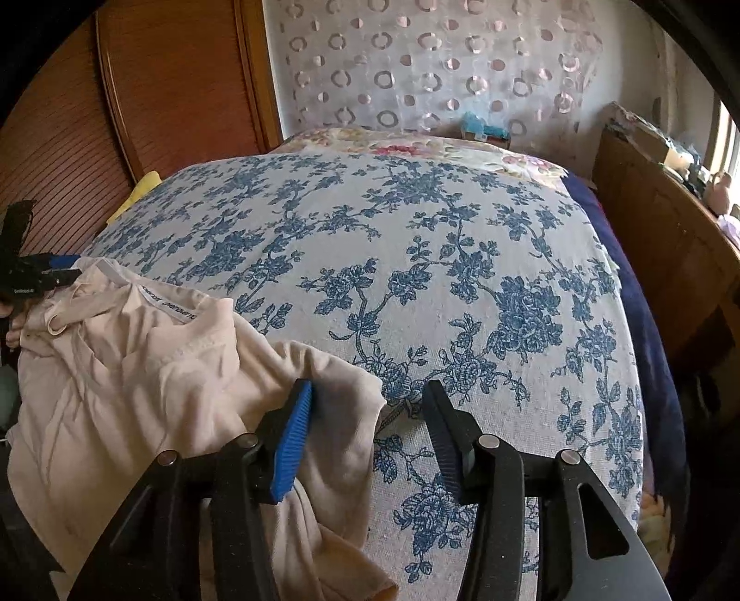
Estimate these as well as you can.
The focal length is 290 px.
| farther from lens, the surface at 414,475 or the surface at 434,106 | the surface at 434,106 |
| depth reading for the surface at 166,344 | 11 centimetres |
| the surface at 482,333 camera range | 15 centimetres |
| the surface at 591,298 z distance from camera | 16 centimetres |
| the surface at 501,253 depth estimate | 19 centimetres |
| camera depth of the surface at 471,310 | 16 centimetres |
